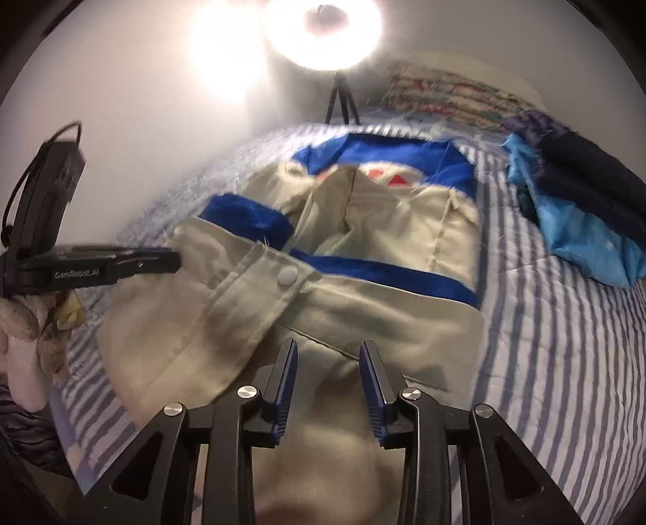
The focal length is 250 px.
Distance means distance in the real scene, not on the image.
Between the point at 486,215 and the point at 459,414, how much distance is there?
28.6 centimetres

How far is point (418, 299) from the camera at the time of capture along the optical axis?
13.0 centimetres

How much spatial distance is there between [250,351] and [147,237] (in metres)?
0.310

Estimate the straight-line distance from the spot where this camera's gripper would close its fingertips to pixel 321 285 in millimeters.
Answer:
39

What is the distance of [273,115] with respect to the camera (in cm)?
64.0

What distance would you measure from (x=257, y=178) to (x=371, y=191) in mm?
135

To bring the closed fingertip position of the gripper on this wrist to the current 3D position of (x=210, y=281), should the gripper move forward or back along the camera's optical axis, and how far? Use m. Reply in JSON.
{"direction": "forward", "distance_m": 0.031}

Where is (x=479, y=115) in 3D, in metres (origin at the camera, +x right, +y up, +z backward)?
(0.650, 0.684, -0.716)

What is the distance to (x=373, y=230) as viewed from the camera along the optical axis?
22.1 cm

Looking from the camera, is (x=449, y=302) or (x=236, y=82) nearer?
(x=449, y=302)

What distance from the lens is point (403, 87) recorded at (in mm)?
814

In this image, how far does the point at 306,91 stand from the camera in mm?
706

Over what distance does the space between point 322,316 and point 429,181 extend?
24.2cm

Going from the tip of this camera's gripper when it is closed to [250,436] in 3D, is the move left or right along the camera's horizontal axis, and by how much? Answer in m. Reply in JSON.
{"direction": "left", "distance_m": 0.023}

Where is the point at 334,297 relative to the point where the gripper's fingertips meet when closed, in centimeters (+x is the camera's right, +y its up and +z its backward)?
(0.6, 2.6, -1.1)

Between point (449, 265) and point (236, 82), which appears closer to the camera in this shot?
point (449, 265)

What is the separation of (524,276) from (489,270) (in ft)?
0.141

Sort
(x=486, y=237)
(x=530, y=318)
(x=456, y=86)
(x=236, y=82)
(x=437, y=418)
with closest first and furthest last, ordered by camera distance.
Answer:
(x=437, y=418) < (x=530, y=318) < (x=486, y=237) < (x=236, y=82) < (x=456, y=86)

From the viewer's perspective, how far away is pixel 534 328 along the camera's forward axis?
15.0cm

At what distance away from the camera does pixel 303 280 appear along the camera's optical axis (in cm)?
15.0

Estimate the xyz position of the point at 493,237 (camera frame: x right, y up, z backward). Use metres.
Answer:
(0.193, 0.048, -0.232)

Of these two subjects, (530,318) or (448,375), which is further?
(530,318)

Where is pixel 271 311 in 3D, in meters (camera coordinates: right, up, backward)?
(-0.030, -0.019, -0.142)

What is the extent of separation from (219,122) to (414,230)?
56.6cm

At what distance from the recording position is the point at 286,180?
0.247 m

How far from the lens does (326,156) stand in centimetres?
38.0

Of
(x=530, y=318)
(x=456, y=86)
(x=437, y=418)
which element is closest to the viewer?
(x=437, y=418)
